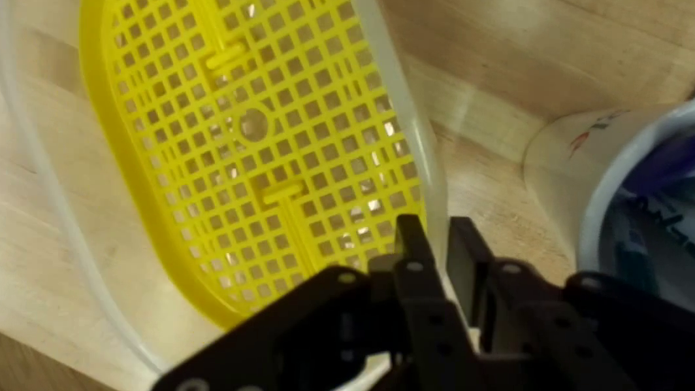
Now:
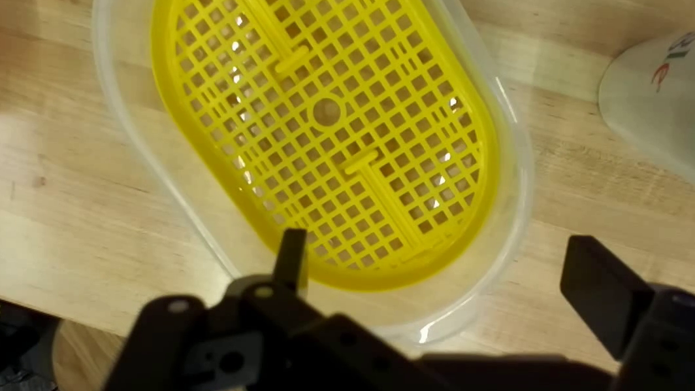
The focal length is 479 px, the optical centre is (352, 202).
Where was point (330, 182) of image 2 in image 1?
[245, 208]
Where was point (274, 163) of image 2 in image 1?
[189, 171]
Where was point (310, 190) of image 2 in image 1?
[223, 211]
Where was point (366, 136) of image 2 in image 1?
[293, 164]
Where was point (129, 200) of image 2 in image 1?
[22, 182]
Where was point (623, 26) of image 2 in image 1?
[573, 95]
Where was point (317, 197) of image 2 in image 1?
[229, 221]
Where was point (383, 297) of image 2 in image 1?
hidden
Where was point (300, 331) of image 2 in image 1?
on the gripper
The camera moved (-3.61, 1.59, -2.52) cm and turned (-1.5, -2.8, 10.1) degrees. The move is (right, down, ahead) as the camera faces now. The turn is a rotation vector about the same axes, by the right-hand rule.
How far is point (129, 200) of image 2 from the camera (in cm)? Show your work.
Same point in image 1: (22, 182)
Lens distortion: small
Corrected for the turn = (22, 182) rotated by (1.5, 2.8, -10.1) degrees = (56, 225)
Shift in x = 56 - 129 = -73 px
Pixels from centre = 56 - 352 = -296 px
Depth = (focal length × move right - pixels from centre × move ahead) / shift = (479 × (-3.61) - (-296) × (-2.52)) / (-73) = (-1729.19 - 745.92) / (-73) = -2475.11 / (-73) = 33.9 cm
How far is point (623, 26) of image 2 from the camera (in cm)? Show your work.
Same point in image 1: (573, 95)
Lens distortion: small
Corrected for the turn = (573, 95) rotated by (1.5, 2.8, -10.1) degrees = (579, 39)
Shift in x = 579 - 623 = -44 px
Pixels from centre = 579 - 352 = 227 px
Depth = (focal length × move right - pixels from centre × move ahead) / shift = (479 × (-3.61) - 227 × (-2.52)) / (-44) = (-1729.19 - (-572.04)) / (-44) = -1157.15 / (-44) = 26.3 cm
